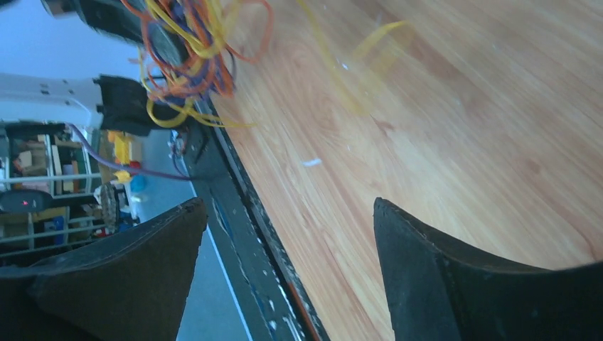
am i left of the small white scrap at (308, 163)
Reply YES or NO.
YES
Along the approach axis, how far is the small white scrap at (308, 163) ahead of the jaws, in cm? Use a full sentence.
Only counting the approach direction, the small white scrap at (308, 163) is forward of the fingertip plane by 14.1 cm.
